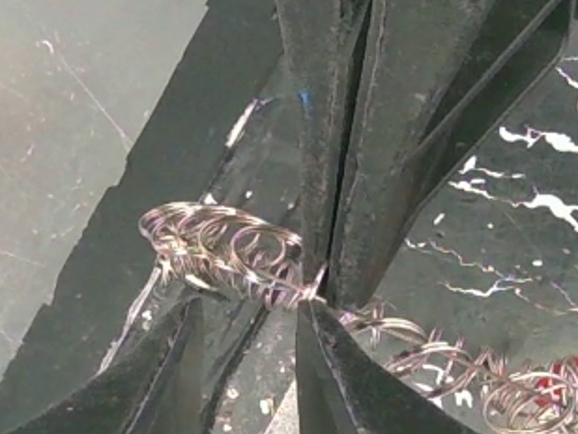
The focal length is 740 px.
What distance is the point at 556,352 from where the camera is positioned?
0.37m

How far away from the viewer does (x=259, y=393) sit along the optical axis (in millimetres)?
402

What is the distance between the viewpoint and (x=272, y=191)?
419mm

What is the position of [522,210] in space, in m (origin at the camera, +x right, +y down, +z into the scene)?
(0.121, -0.003, 0.386)

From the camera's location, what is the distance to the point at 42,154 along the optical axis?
45.4 cm

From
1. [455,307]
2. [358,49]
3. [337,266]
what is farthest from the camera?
[455,307]

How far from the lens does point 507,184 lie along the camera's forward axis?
0.39 meters

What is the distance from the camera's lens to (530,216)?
38.5cm

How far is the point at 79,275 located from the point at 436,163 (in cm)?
31.6

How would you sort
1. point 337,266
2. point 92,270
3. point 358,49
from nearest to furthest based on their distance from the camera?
point 358,49
point 337,266
point 92,270

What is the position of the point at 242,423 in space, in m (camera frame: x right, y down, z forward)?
(-0.026, 0.113, 0.401)

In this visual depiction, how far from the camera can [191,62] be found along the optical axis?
0.44 metres

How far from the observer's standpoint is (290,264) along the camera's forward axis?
17.9 cm

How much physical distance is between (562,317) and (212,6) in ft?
0.88

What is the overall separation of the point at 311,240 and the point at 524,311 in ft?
0.83

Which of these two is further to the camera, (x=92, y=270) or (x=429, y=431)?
(x=92, y=270)

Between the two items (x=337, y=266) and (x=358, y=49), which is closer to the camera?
(x=358, y=49)

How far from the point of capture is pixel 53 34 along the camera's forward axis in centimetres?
46.9

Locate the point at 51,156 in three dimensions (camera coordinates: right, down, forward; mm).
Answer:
(-148, -38, 452)

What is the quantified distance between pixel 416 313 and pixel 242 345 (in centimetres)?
9.8

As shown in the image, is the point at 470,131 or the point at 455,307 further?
the point at 455,307

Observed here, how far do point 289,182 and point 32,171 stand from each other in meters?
0.16

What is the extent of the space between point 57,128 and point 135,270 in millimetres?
108
